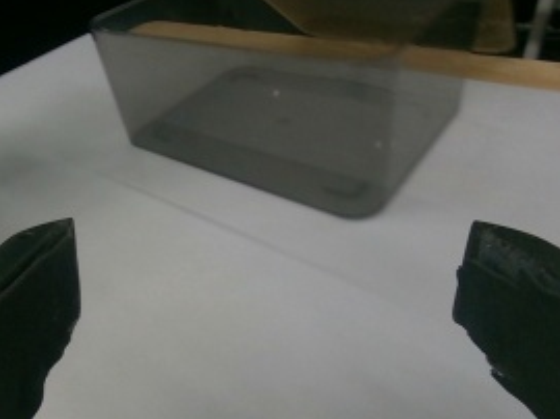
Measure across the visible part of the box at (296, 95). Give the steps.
True size ≈ 24.8 cm
Endpoints: (107, 70), (452, 116)
Size in the image = √((452 - 107)² + (116 - 70)²) = 348 px
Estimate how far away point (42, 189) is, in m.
0.353
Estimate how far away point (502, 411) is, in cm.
17.5
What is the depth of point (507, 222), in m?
0.248
